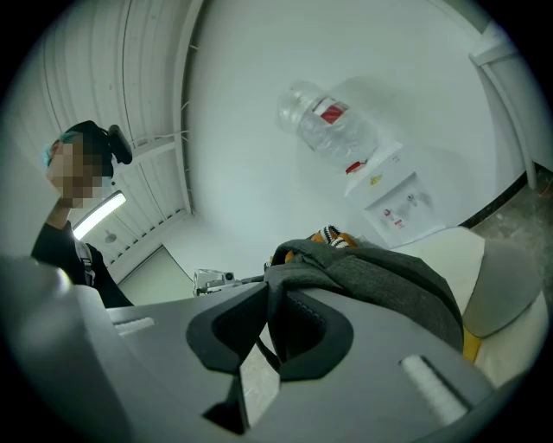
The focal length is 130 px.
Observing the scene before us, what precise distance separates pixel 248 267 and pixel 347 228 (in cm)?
210.2

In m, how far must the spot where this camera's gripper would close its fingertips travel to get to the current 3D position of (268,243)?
1.633

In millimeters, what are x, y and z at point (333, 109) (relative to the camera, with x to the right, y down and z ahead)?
(214, -413, 381)

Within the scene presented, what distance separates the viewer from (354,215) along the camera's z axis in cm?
85.0

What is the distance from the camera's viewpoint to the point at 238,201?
1555 millimetres

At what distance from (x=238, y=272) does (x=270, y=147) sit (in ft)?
7.681

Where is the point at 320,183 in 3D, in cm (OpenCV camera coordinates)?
(30.3, -24.8, 87.4)

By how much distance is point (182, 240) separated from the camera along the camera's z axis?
8.184 ft

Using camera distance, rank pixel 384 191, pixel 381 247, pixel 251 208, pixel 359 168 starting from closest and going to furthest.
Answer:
1. pixel 384 191
2. pixel 359 168
3. pixel 381 247
4. pixel 251 208

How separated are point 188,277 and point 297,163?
2958 millimetres

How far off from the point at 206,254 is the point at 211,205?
118.2 centimetres

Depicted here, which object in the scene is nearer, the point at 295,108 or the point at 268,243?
the point at 295,108

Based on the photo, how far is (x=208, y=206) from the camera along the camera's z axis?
7.157ft

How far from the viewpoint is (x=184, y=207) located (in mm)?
2726

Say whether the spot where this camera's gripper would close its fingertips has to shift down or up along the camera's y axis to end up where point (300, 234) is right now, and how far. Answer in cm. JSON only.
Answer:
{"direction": "down", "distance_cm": 9.6}

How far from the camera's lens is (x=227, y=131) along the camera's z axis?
104.7 centimetres

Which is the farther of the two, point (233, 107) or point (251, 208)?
point (251, 208)

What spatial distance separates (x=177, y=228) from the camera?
2547 millimetres

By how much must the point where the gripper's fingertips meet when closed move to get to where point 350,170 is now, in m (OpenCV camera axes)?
(0.328, -0.265, 0.402)

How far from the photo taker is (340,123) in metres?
0.394

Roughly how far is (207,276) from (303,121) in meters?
0.628

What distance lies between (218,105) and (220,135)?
29.5cm

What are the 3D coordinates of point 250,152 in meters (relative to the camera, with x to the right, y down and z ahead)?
(-0.237, -0.582, 1.055)

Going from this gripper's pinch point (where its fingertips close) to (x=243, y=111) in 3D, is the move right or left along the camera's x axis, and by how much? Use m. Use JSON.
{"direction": "left", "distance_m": 0.263}

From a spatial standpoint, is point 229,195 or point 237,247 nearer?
point 229,195

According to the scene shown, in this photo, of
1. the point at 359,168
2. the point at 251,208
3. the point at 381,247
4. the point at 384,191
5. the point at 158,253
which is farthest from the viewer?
the point at 158,253

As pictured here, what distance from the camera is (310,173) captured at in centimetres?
87.0
